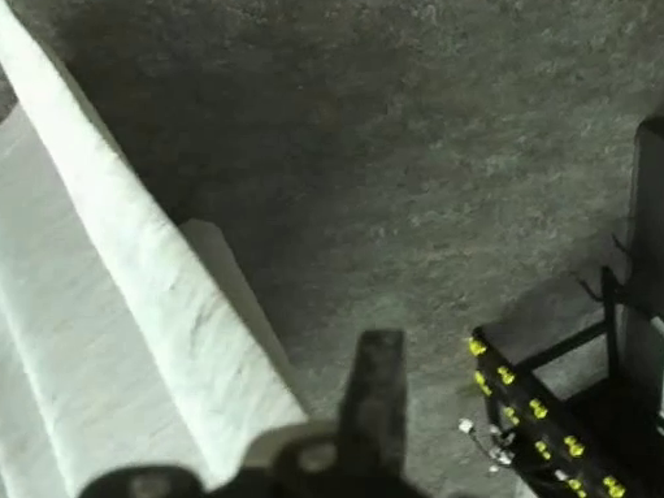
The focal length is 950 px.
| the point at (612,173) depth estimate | 170 cm. |
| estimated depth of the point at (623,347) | 189 cm. |
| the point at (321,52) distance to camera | 136 cm. |
